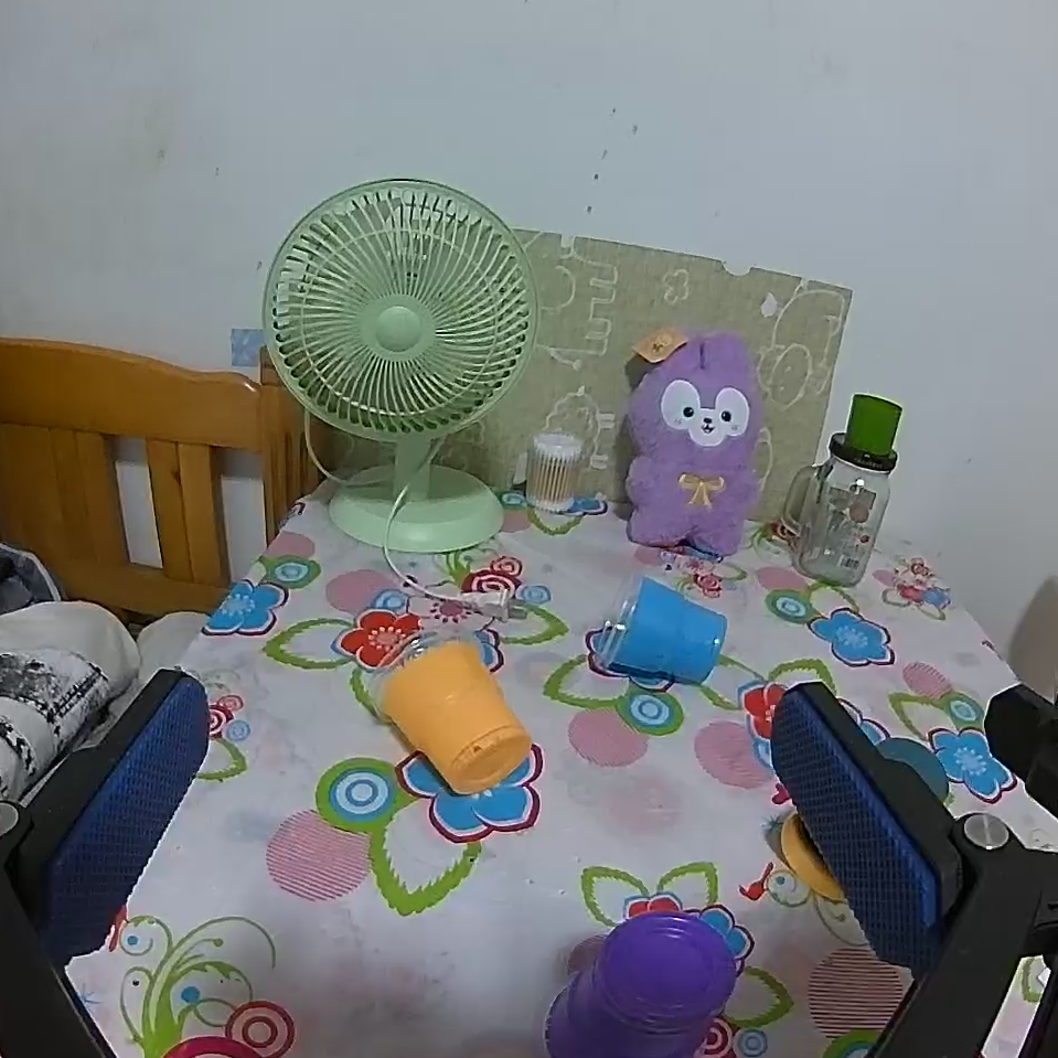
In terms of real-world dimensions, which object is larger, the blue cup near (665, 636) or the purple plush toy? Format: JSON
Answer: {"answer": "purple plush toy"}
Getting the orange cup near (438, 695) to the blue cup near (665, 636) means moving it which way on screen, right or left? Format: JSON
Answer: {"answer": "right"}
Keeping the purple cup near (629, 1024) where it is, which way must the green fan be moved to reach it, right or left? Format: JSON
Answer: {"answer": "right"}
